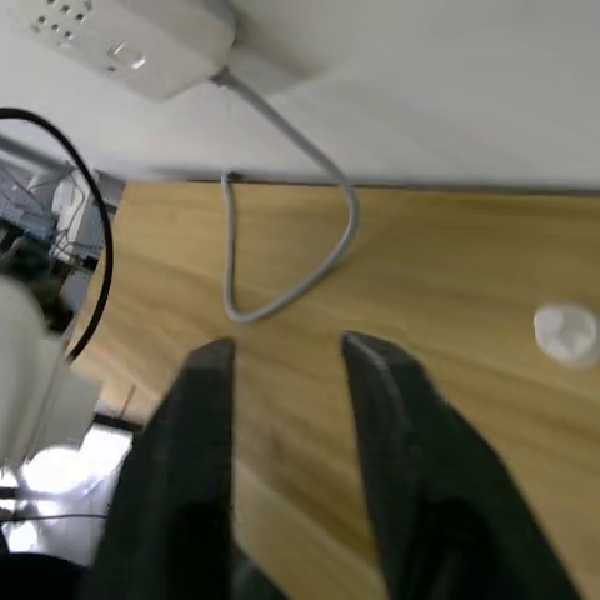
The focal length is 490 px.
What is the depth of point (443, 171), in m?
0.330
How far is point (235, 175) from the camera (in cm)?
54.0
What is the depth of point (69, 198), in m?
1.008
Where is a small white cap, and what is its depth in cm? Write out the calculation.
Pixel: (570, 334)
Edge pixels: (571, 304), (571, 366)
Size in the image = 366 - 304 = 62 px
True size: about 3.2 cm
Distance = focal length * true size / size in the image = 490 * 3.2 / 62 = 25.3 cm
